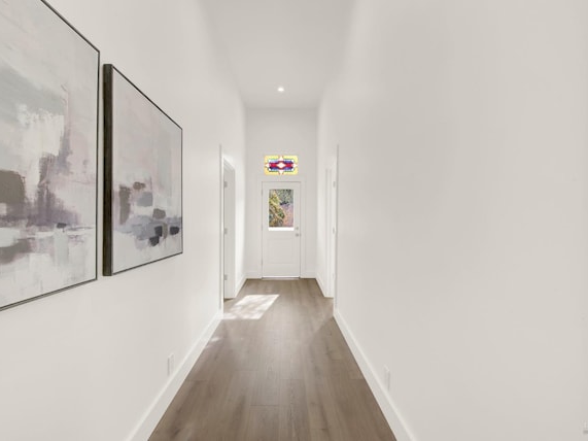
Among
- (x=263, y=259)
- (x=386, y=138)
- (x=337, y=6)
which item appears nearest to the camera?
(x=386, y=138)

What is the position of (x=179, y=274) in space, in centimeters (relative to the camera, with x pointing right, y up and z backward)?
(-84, -40, -248)

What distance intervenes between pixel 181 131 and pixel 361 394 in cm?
230

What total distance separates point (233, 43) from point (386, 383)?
13.1 feet

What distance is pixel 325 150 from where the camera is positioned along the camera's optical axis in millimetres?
5260

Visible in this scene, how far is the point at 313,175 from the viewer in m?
6.61

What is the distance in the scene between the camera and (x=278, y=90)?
564cm

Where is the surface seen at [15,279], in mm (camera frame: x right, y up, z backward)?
(-772, -164, -937)

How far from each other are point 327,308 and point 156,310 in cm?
300

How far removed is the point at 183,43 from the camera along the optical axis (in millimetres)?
2602

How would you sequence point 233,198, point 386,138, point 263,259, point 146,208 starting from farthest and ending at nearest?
1. point 263,259
2. point 233,198
3. point 386,138
4. point 146,208

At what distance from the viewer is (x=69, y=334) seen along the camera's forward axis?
122cm

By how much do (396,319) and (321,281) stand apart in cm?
382

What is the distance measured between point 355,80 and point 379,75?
2.69 feet

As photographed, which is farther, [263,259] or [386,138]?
[263,259]

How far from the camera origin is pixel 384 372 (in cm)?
219

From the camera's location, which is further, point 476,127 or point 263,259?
point 263,259

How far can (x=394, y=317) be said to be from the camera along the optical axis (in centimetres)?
200

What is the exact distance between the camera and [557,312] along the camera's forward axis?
83 cm

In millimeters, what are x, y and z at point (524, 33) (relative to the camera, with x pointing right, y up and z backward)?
(625, 507, -931)

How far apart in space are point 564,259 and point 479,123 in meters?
0.54

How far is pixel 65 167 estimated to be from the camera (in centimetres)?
115

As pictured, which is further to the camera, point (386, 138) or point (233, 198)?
point (233, 198)
